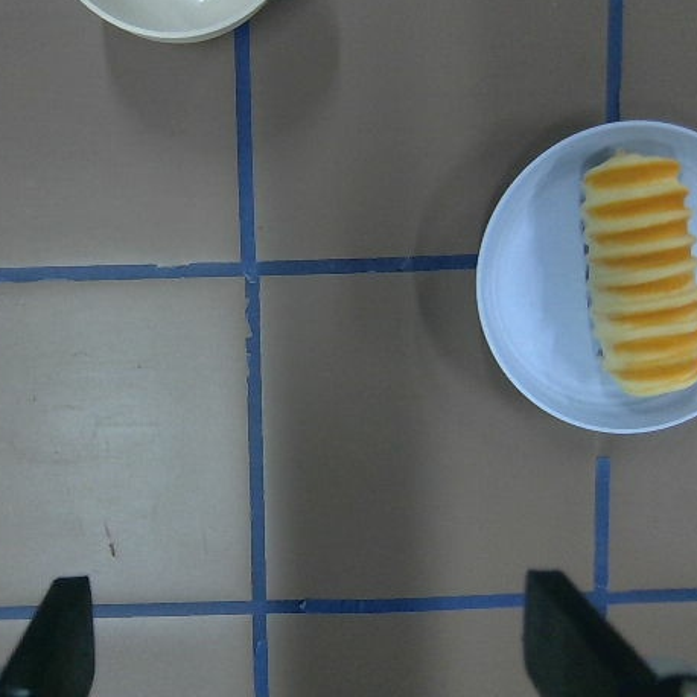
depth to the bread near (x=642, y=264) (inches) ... 17
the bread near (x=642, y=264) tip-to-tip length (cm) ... 15
